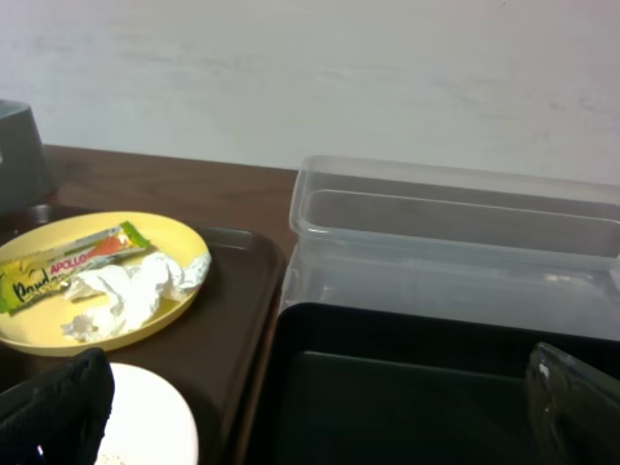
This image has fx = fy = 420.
[request] What is the distance that the fingertips are from the brown tray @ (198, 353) (mm)? Tell me briefly.
[reply] I'd put it at 234 millimetres.
[request] Looking down from my wrist, is the round yellow plate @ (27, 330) off to my left? Return a boolean.
[reply] True
[request] What advance is still needed to bring the fingertips level with the round yellow plate (mm)? Tell me briefly.
[reply] About 176 millimetres, forward only.
